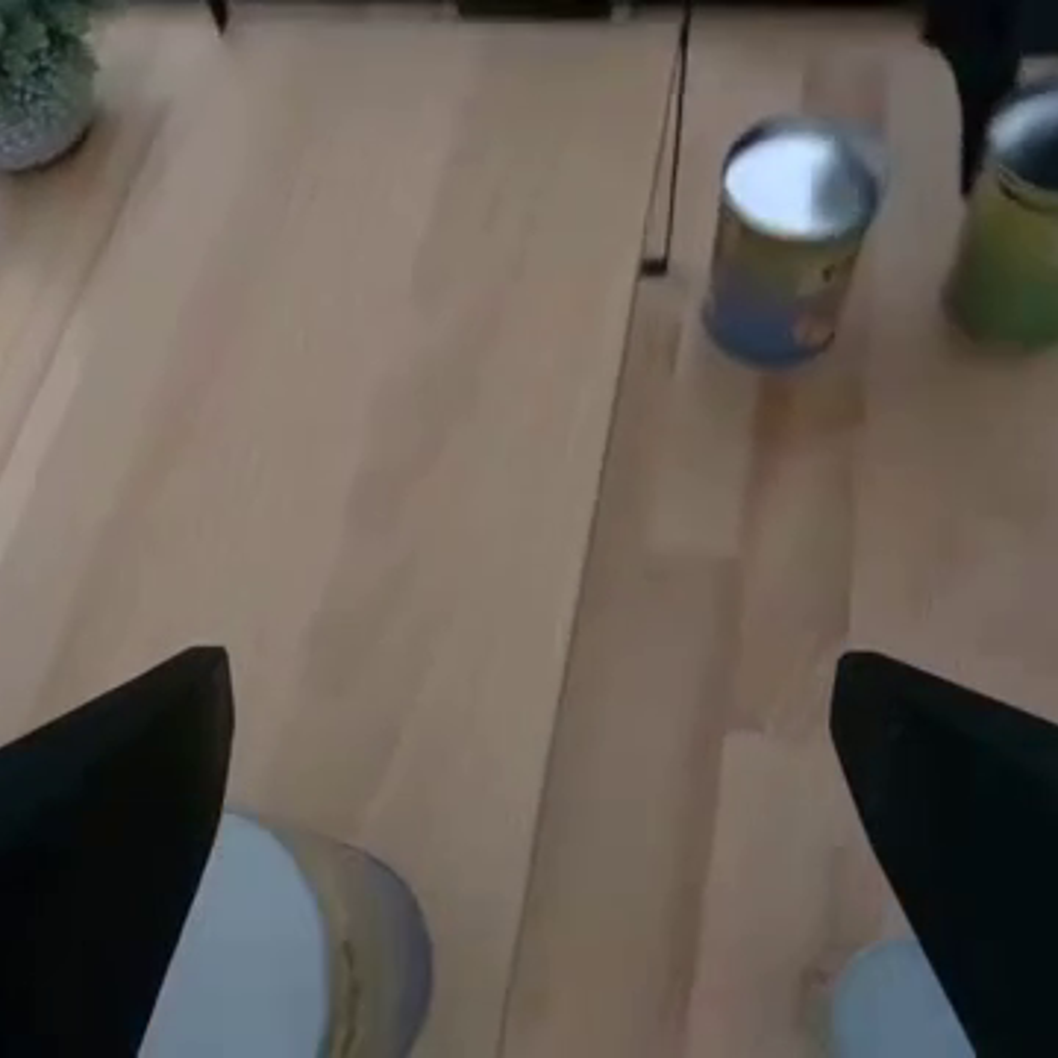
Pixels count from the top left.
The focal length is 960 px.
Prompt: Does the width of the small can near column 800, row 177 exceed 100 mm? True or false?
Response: False.

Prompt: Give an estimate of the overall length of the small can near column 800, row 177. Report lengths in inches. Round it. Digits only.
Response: 4

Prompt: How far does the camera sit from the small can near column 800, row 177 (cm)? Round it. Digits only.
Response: 40

